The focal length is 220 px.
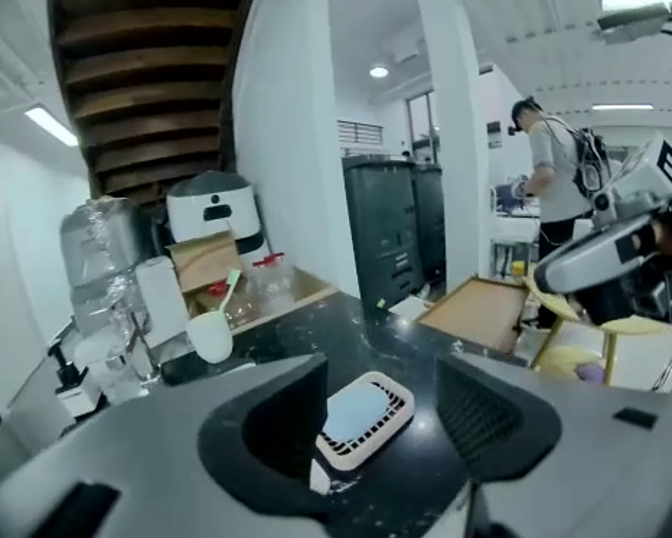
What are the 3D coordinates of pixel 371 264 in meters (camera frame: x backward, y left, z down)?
(-1.159, -0.188, -0.022)

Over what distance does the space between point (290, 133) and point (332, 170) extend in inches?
13.48

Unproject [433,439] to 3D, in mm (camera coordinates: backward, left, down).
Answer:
(-196, -97, 194)

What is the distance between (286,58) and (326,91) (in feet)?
1.297

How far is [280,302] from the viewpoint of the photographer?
44.00 inches

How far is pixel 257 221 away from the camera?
140.1 centimetres

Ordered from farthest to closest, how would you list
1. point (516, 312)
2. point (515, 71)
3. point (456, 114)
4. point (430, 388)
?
point (515, 71)
point (456, 114)
point (516, 312)
point (430, 388)

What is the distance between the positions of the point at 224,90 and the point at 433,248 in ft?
6.996

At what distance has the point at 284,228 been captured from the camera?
50.50 inches

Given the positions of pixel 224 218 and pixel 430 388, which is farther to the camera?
pixel 224 218

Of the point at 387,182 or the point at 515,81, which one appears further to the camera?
the point at 515,81

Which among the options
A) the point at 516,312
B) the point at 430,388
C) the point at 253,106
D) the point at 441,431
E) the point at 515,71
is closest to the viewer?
the point at 441,431

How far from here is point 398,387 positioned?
0.263 metres

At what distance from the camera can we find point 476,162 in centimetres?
95.5

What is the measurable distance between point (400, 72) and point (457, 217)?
6398mm

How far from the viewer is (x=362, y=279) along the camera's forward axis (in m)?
1.179

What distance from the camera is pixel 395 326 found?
42.0 cm

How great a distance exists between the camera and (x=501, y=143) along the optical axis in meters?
4.169

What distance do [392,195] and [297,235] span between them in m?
0.575

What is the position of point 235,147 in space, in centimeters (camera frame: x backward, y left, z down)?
(-213.1, 113.5, -126.8)

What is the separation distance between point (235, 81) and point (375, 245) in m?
2.289

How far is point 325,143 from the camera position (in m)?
0.738
